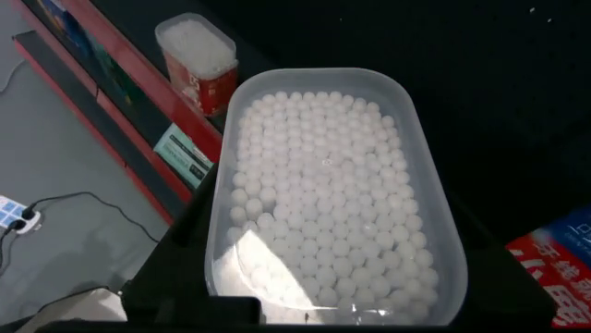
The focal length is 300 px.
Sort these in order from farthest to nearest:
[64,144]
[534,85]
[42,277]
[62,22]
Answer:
1. [64,144]
2. [42,277]
3. [62,22]
4. [534,85]

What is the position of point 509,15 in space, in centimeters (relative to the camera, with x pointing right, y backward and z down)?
(24.7, -34.1, -17.4)

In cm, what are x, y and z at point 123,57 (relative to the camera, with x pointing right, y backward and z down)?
(-24.6, -44.1, -16.1)

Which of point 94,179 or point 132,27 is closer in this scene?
point 132,27

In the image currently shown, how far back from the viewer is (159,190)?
3.726 feet

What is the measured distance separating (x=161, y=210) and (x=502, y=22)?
1.147 m

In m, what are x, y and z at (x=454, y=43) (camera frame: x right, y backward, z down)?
(0.216, -0.400, -0.166)

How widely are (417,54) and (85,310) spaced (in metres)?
1.017

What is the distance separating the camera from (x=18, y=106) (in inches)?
52.81

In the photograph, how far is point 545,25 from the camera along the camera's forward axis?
323mm

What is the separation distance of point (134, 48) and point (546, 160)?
0.573m

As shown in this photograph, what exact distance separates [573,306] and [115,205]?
1.337m

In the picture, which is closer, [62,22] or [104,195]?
[62,22]

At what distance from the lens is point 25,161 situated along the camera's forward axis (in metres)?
1.239

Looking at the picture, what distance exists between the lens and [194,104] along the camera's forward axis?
37.2cm

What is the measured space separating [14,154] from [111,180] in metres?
0.411

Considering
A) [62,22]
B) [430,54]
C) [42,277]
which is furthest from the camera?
[42,277]

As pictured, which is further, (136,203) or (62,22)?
(136,203)

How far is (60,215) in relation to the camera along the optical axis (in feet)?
3.836

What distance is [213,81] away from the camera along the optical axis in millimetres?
327

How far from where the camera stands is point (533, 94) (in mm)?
364

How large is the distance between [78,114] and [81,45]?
484 millimetres

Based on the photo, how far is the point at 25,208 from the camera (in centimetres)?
114.8
